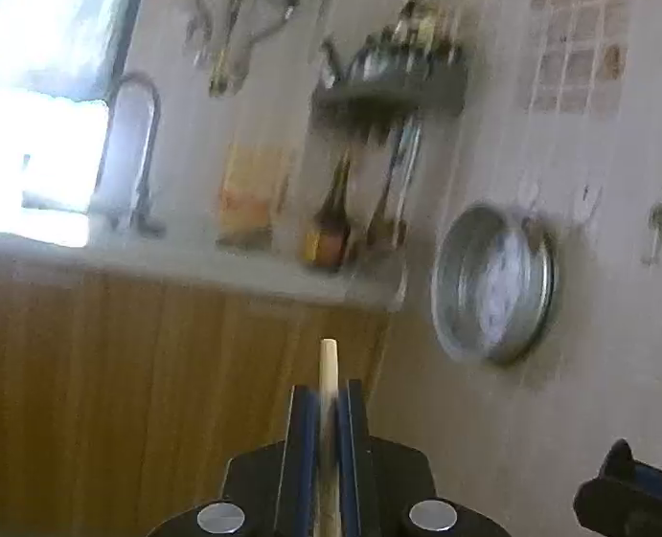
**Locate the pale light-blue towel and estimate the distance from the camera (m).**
The camera can't see the pale light-blue towel from here.

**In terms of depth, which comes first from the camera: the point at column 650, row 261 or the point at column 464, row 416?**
the point at column 650, row 261

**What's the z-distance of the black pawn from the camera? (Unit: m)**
I can't see the black pawn here.

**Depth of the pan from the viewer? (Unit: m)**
about 0.998 meters

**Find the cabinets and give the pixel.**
column 102, row 391

